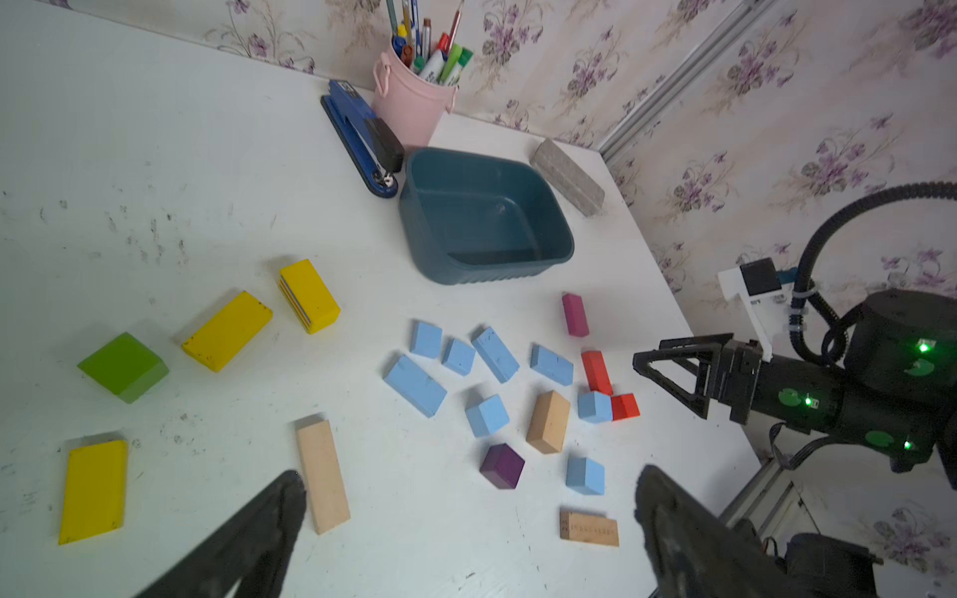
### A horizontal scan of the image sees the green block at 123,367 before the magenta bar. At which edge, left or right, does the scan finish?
Right.

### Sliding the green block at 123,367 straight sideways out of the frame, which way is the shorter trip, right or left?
Left.

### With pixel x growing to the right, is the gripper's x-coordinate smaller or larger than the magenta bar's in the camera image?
Smaller.

